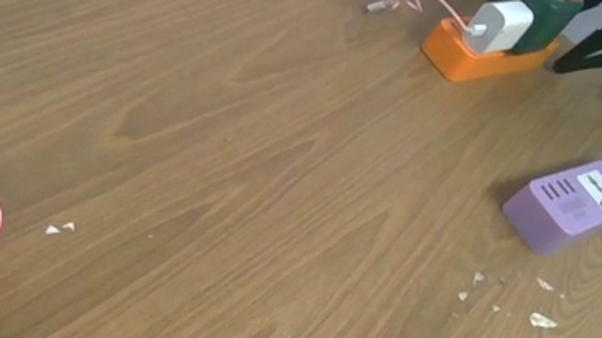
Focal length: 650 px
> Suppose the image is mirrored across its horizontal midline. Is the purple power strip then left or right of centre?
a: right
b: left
a
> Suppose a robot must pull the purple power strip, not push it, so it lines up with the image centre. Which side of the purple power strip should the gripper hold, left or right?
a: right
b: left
b
